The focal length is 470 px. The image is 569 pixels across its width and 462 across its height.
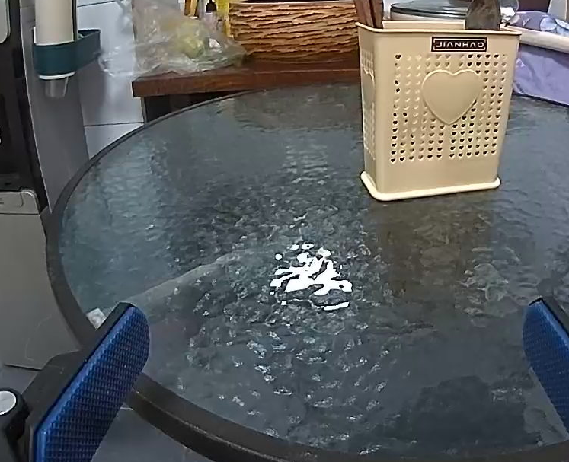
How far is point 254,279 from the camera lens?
1.110ft

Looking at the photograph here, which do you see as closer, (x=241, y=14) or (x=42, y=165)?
(x=42, y=165)

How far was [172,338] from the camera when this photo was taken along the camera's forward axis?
11.30 inches

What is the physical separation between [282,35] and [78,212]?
27.18 inches

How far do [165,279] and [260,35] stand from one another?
79.5cm

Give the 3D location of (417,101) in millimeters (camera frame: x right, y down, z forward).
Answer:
(113, -109, 377)

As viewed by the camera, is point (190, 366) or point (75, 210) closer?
point (190, 366)

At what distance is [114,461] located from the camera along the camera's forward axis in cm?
95.3

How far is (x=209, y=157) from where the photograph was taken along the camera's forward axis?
1.800ft

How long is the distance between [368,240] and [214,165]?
0.228 m

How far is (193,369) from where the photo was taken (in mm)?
262

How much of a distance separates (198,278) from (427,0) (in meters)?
1.031

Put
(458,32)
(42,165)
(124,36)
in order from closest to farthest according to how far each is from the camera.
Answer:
(458,32)
(42,165)
(124,36)

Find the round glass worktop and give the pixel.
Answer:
(202,205)

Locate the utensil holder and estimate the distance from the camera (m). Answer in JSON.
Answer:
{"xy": [436, 113], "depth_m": 0.384}

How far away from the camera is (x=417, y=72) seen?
362mm

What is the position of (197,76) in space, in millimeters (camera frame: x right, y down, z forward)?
(-194, -330, 969)

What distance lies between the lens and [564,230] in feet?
1.174

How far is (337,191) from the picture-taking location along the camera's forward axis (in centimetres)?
45.4
